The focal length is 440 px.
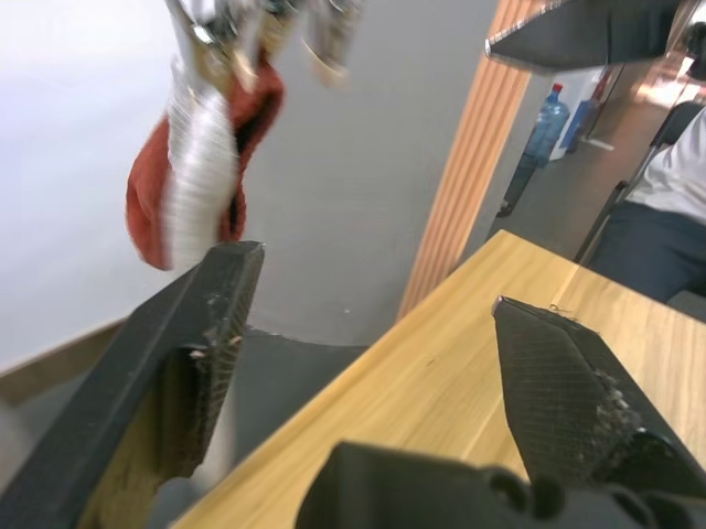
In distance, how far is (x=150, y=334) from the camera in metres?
0.064

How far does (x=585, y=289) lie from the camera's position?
15.98 inches

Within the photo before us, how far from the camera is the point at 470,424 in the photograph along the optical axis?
287 mm

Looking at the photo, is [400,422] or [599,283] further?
[599,283]

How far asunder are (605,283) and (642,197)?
0.652m

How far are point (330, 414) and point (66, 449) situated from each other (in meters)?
0.262

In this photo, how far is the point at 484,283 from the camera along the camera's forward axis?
1.373 ft

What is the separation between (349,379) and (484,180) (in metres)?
0.236

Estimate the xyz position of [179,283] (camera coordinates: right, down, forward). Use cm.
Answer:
(-3.0, 0.3, 7.5)

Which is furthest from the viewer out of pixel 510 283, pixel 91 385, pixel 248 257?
pixel 510 283

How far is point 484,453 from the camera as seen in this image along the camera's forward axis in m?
0.270

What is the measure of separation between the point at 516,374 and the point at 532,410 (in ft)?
0.035

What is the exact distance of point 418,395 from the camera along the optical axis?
312mm

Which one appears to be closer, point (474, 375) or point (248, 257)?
point (248, 257)

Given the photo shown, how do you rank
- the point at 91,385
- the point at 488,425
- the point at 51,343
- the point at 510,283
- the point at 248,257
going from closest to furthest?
the point at 91,385, the point at 248,257, the point at 488,425, the point at 510,283, the point at 51,343

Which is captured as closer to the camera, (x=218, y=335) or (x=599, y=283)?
(x=218, y=335)

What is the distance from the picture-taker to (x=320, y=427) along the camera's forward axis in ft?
0.955

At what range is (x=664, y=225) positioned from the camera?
0.886m

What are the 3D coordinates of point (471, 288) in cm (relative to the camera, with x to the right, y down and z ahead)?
(11.3, 2.3, 41.3)

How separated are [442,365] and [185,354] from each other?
29.3 centimetres

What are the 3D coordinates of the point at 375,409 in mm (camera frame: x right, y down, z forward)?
(17, 102, 304)

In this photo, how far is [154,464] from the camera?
0.064m

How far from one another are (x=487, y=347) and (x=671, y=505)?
0.301 m
